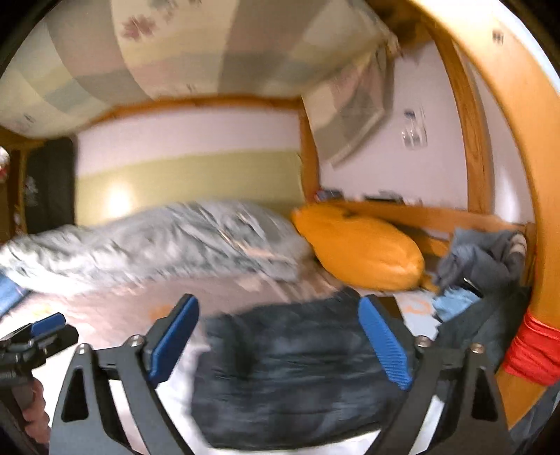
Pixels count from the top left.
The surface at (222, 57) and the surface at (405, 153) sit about 76.0 centimeters from each other.
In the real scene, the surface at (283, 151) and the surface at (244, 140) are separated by 24.5 centimeters, point to point.
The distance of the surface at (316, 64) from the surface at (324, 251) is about 78.2 centimeters.
